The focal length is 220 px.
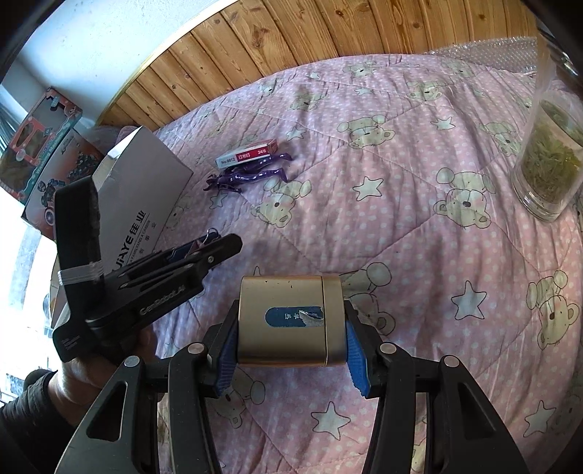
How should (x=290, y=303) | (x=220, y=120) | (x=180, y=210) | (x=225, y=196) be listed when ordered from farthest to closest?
(x=220, y=120)
(x=180, y=210)
(x=225, y=196)
(x=290, y=303)

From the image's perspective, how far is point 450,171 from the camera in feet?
0.507

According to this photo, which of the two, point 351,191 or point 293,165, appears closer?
point 351,191

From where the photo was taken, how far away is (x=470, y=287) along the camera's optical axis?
117 millimetres

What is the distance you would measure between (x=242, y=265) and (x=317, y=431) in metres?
0.155

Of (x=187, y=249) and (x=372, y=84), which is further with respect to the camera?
(x=372, y=84)

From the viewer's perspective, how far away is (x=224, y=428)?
0.142 metres

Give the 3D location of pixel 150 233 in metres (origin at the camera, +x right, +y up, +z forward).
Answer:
(-0.204, 0.020, 0.278)

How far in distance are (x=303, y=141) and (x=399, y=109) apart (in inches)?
4.99

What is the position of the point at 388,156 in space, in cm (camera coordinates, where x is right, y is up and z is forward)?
(9.4, 8.7, 18.9)

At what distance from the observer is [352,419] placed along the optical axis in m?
0.112

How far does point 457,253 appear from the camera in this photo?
130 millimetres

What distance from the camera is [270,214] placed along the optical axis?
21.7 centimetres

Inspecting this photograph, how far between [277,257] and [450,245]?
0.463ft

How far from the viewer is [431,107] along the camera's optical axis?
0.191 m

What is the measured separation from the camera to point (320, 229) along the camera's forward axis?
187 mm

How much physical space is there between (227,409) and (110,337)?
115 millimetres

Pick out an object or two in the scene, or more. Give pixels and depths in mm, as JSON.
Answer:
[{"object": "gold metal tin", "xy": [290, 321], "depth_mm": 99}]
